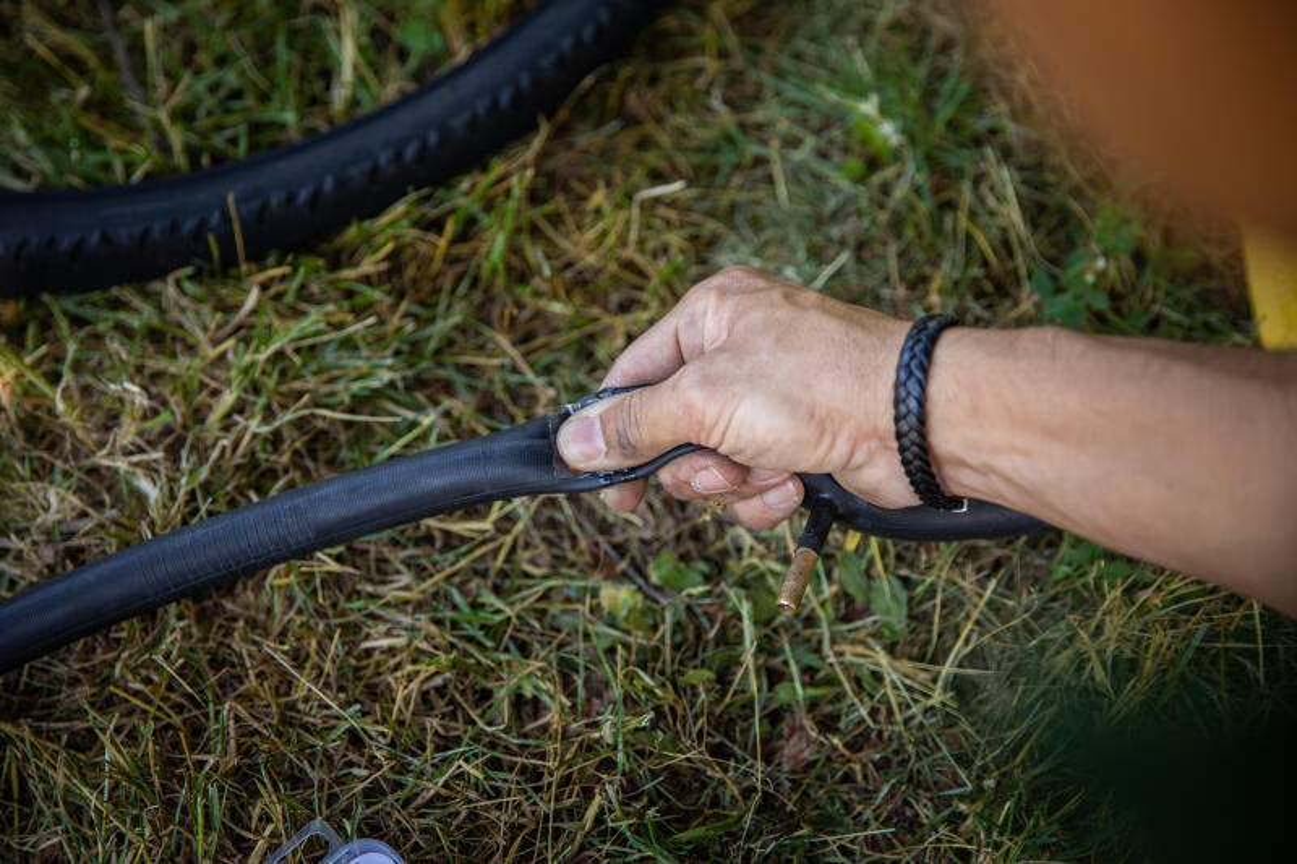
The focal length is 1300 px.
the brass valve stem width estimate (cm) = 0.8
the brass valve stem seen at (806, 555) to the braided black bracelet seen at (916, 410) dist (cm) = 6.7
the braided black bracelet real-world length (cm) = 5.9
